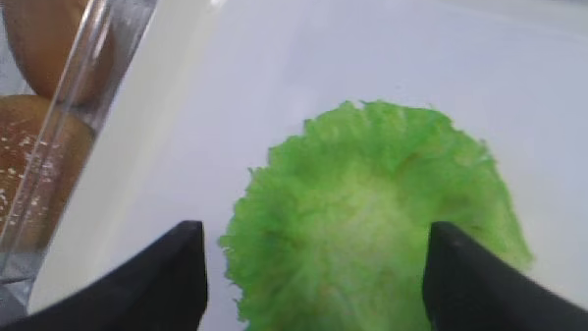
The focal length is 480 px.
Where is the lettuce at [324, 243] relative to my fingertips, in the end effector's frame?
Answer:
Right by 0.4 centimetres; down by 2.5 centimetres; forward by 4.8 centimetres.
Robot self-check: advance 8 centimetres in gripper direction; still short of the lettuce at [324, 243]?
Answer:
No.
